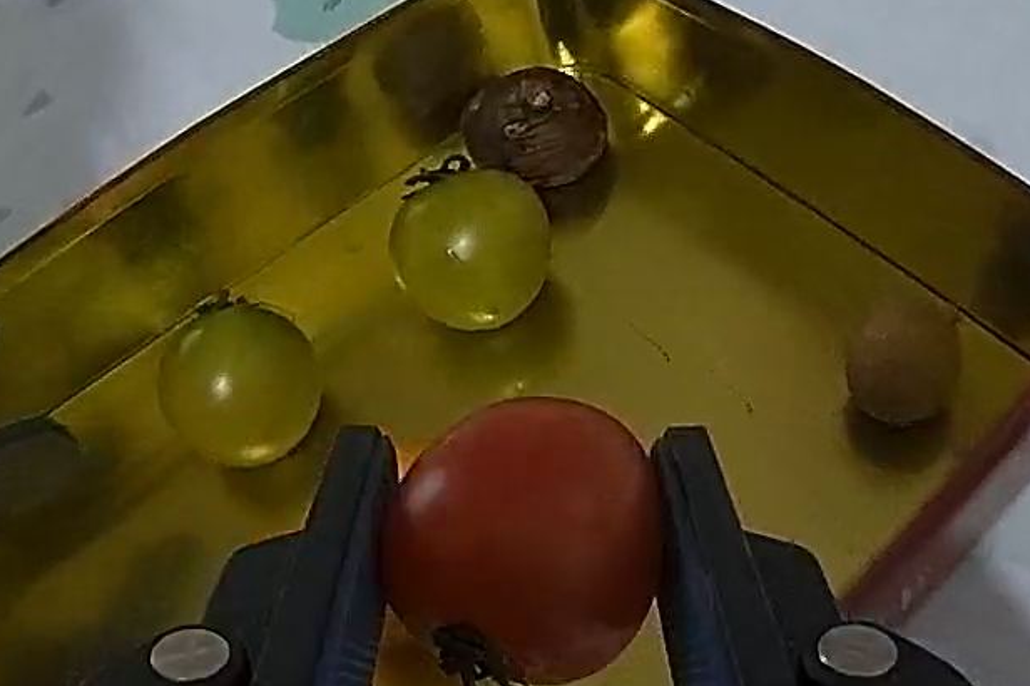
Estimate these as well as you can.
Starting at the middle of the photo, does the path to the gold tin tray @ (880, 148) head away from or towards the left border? Away from.
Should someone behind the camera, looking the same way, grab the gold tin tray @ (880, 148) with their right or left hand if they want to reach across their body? Left.
